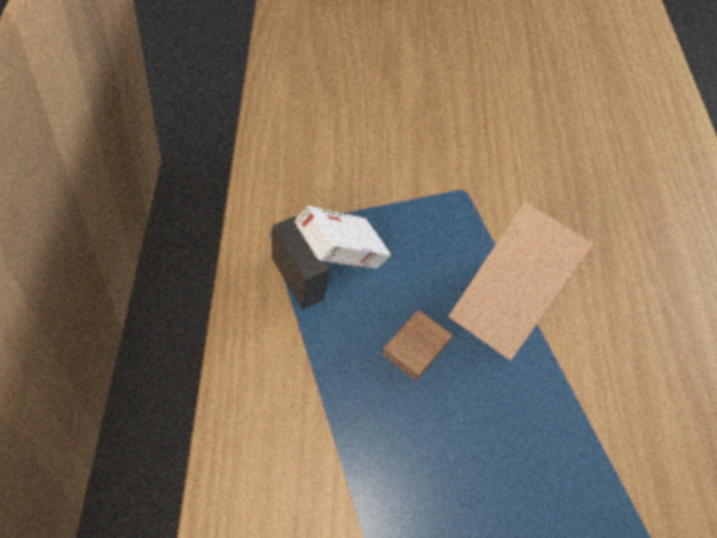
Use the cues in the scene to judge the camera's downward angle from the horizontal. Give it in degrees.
57 degrees.
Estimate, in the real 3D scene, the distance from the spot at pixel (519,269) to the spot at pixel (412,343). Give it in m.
0.149 metres.
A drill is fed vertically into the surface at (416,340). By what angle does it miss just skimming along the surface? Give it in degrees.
90 degrees.
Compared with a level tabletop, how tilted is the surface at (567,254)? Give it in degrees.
48 degrees.
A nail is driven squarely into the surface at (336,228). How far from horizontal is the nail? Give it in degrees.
49 degrees.
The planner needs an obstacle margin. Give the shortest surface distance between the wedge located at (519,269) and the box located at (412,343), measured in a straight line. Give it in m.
0.028 metres.
